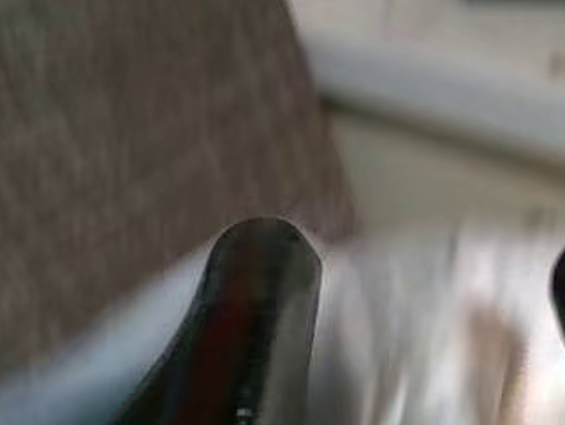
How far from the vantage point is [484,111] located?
0.377 m

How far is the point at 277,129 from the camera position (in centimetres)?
42.7

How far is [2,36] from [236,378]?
1.019ft

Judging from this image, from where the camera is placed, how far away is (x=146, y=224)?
0.383 meters

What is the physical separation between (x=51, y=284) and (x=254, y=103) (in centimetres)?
14.6

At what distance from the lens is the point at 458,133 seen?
390mm

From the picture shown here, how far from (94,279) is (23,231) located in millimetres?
42

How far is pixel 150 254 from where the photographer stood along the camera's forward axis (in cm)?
38.5

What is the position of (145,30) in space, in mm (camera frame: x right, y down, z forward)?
(-68, -92, 377)

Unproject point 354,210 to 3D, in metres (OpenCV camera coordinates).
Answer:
(0.048, -0.001, 0.469)

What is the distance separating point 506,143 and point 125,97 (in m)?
0.198

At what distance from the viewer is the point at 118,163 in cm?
37.1

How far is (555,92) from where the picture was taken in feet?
1.225

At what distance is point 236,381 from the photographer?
0.215 feet

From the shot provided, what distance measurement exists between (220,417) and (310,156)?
38.4 centimetres

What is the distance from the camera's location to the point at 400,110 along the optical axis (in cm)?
41.0

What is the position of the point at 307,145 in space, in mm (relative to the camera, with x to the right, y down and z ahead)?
(16, -41, 442)

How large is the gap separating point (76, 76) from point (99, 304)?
0.364 feet
